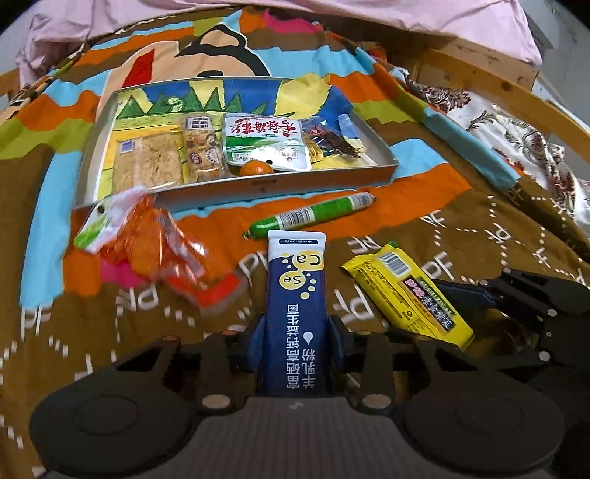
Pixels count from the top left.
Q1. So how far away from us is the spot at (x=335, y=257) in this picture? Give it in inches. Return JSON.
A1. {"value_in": 8.4}

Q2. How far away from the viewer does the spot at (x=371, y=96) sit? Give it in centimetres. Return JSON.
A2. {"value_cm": 43.3}

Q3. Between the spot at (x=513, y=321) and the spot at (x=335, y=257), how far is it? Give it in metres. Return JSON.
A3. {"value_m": 0.160}

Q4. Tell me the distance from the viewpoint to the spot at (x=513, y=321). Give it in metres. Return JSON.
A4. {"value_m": 0.163}

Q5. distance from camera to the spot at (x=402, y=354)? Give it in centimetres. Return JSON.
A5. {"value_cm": 8.6}

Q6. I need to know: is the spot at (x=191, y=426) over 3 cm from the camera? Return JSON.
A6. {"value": true}

